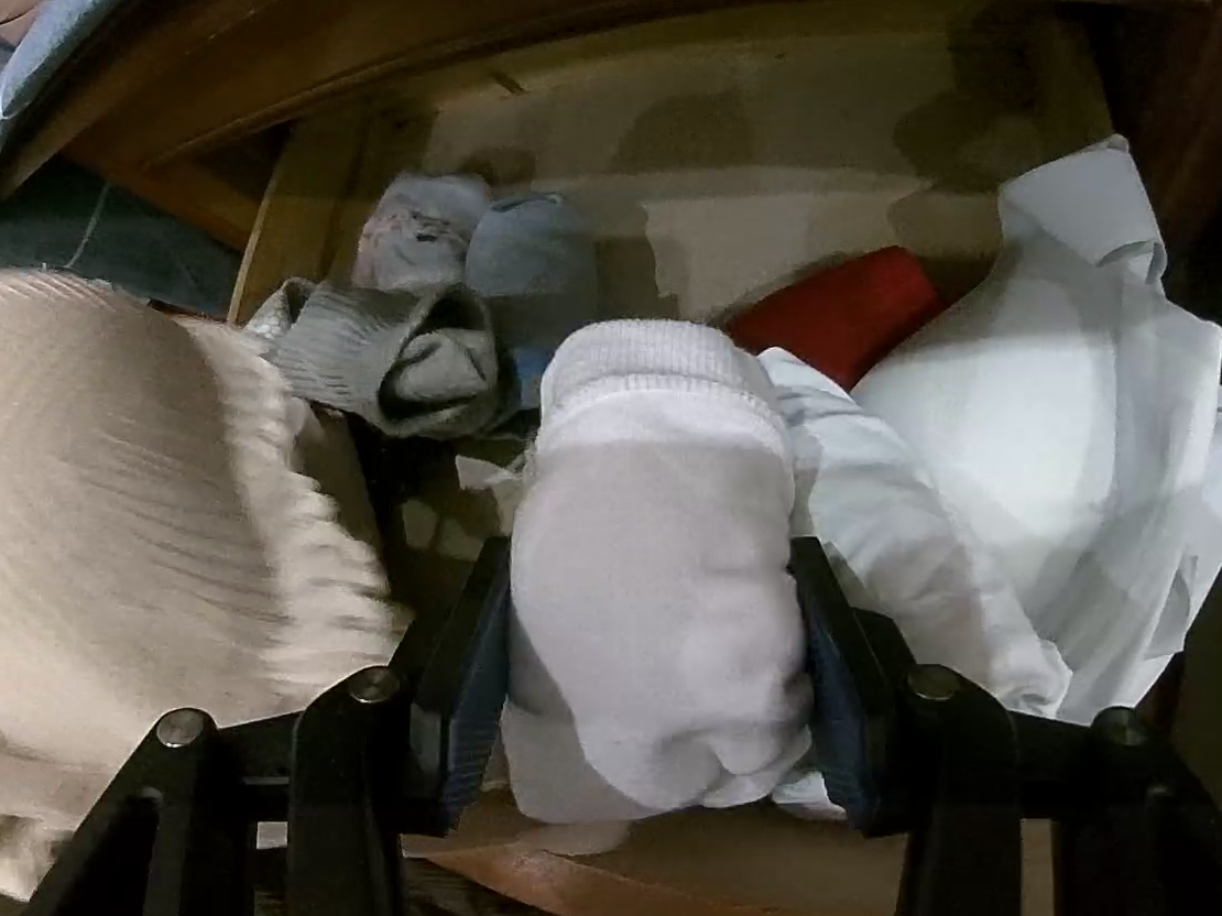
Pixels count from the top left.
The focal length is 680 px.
Input: distance camera the grey garment located at [406, 361]
Give it in centimeters. Answer in a sentence.
Output: The scene depth at the grey garment located at [406, 361] is 20.7 cm.
Input: Range to the white garment located at [656, 689], in centimeters? Answer in a sentence.
Output: The white garment located at [656, 689] is at a depth of 9.3 cm.
Input: Does the white garment located at [656, 689] fit in 3 cm of space side to side? (Y/N)
Output: N.
